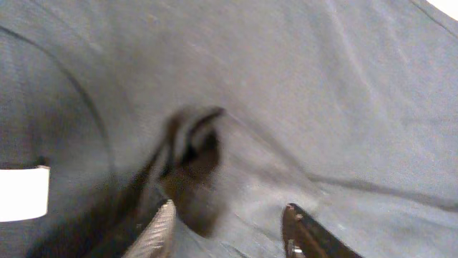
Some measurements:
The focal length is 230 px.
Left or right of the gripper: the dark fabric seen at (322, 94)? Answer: right
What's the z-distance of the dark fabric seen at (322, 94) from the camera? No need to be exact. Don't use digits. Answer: nine inches
